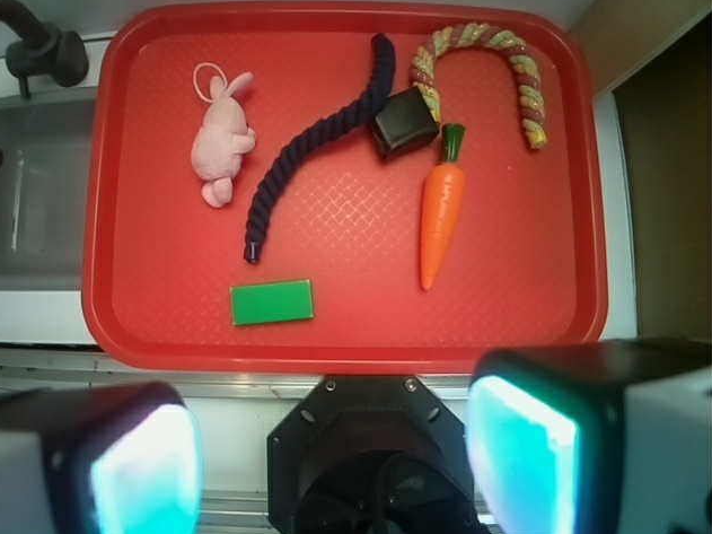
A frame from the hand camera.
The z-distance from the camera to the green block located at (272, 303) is 27.0 centimeters.
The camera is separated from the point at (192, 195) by 28.1 centimeters.
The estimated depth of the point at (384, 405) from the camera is 26.0 centimeters.
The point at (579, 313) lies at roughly 29.0 centimeters from the camera.
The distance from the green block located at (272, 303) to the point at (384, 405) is 10.8 centimeters.
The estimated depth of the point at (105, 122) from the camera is 27.0 centimeters.
